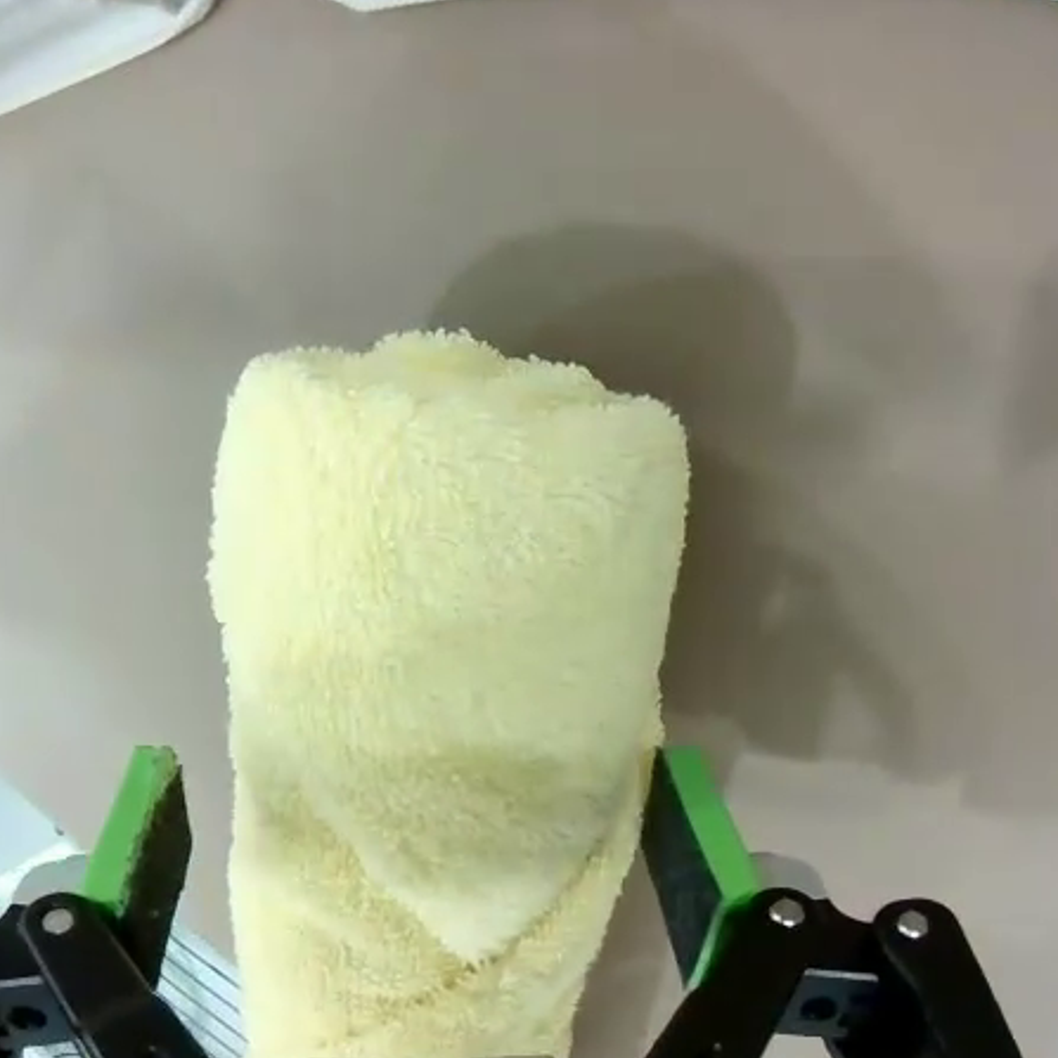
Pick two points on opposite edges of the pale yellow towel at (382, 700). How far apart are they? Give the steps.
Real span ≈ 6.7 cm
Opposite edges: (230, 709), (660, 686)
Span in the image = sqrt((660 - 230)^2 + (709 - 686)^2) = 431 px
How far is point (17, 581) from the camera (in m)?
0.321
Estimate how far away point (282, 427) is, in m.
0.118
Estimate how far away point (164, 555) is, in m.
0.255
